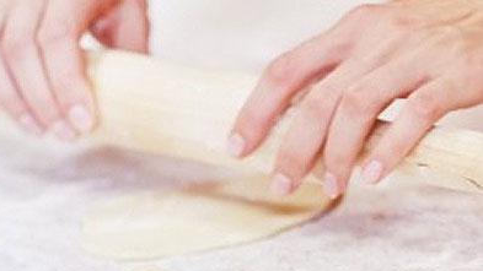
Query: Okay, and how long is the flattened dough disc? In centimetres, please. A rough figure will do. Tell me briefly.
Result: Measured end to end, the flattened dough disc is approximately 14 centimeters.
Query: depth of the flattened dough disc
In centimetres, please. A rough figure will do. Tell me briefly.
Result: The flattened dough disc sits 118 centimeters from the camera.
